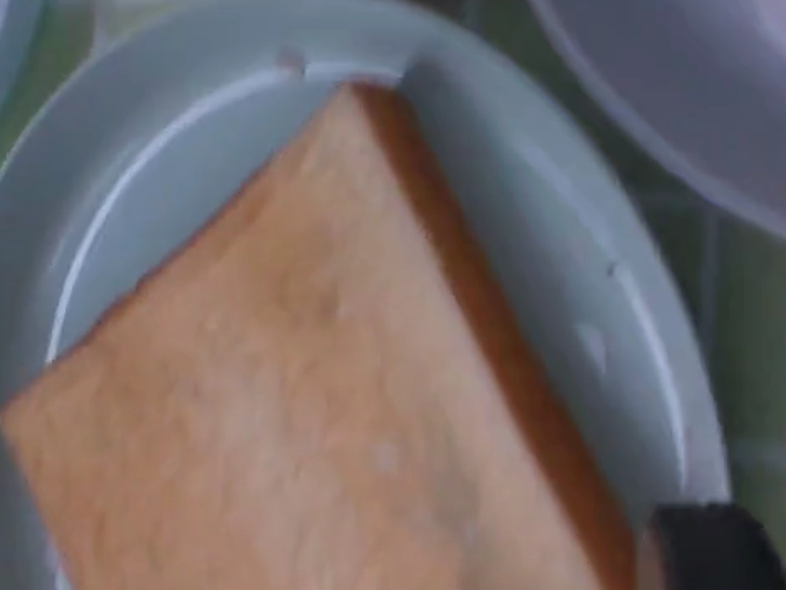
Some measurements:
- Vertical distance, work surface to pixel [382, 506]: 21 millimeters.
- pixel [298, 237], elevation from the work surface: 21 millimeters.
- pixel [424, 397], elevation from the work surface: 21 millimeters.
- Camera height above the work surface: 247 millimeters.
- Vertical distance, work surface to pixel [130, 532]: 20 millimeters.
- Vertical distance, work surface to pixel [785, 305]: 0 millimeters.
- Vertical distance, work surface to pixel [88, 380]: 20 millimeters.
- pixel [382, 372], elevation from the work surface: 21 millimeters.
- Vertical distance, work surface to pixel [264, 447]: 21 millimeters.
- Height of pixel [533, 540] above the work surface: 22 millimeters.
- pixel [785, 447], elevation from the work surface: 0 millimeters.
